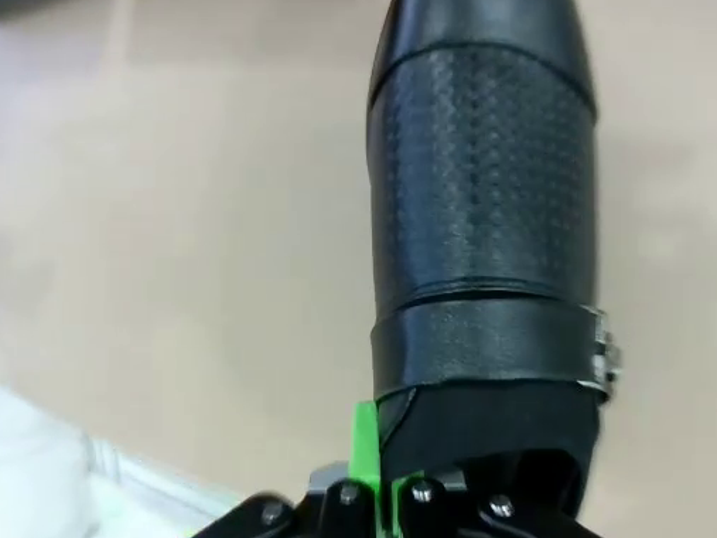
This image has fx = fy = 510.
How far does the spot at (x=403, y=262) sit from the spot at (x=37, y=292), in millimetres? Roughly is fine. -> 407
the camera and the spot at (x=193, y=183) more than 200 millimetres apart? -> Yes
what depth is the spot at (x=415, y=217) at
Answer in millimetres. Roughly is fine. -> 128
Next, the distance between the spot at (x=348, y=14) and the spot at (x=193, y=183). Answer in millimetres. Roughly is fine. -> 145
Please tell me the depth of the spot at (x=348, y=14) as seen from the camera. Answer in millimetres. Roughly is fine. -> 270
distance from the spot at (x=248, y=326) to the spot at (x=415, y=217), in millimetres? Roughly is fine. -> 217
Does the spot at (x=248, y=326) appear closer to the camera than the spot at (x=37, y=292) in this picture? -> Yes
